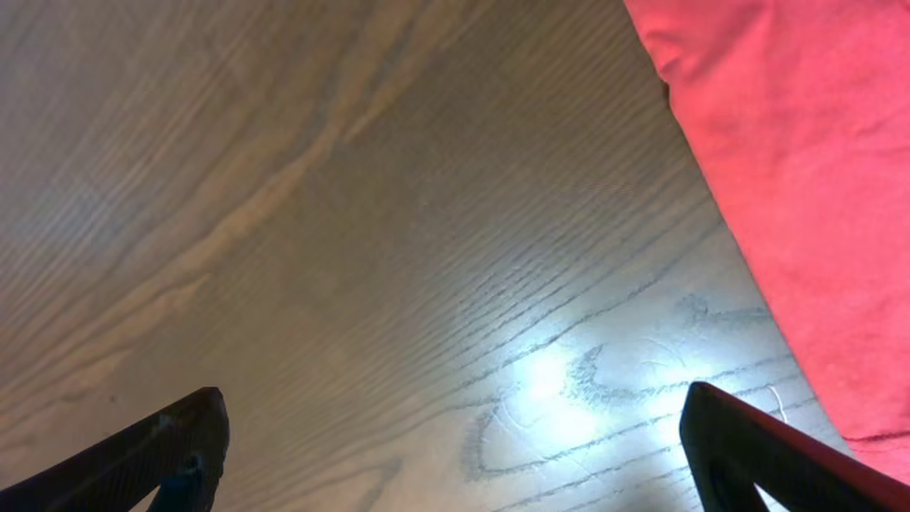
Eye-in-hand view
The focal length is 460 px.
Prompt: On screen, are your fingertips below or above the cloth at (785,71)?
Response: below

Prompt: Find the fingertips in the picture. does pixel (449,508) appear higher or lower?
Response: lower

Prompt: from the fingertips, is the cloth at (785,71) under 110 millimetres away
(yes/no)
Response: no

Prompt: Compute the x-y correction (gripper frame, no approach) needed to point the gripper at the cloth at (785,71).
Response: right: 146 millimetres, up: 61 millimetres

